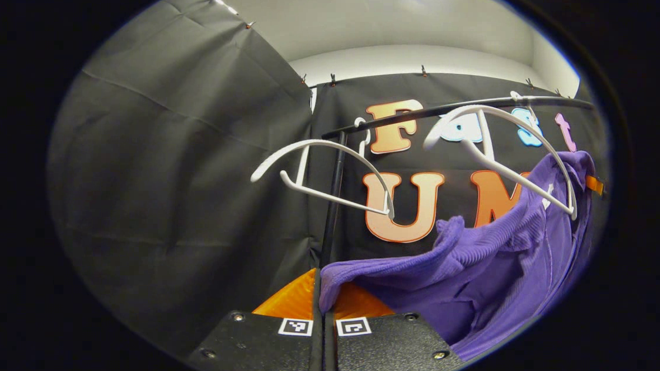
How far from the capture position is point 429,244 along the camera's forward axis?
1.919 feet

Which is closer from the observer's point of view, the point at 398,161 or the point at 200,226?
the point at 200,226

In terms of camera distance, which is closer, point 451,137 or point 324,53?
point 451,137

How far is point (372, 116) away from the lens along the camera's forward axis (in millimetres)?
833

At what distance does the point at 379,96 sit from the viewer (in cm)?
84.0

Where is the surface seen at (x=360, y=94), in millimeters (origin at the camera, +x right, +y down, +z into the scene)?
(169, -558, 902)

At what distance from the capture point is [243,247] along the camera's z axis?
0.518m

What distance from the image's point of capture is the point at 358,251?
2.406ft

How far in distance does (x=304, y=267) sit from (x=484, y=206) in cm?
76.5

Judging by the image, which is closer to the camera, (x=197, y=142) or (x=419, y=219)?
(x=197, y=142)

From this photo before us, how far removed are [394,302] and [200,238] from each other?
1.573 feet

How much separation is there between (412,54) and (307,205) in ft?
6.899

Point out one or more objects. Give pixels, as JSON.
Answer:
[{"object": "white hanger", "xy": [488, 139]}, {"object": "purple knit garment", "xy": [479, 259]}, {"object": "black rail", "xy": [450, 107]}]

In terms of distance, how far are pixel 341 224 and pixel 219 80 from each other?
2.647ft

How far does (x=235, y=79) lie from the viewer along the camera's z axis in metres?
0.505

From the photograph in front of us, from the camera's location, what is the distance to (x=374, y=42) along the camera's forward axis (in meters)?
1.495

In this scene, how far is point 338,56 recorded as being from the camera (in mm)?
1759

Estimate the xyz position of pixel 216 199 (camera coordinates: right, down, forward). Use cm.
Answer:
(-31.7, 4.7, 45.8)
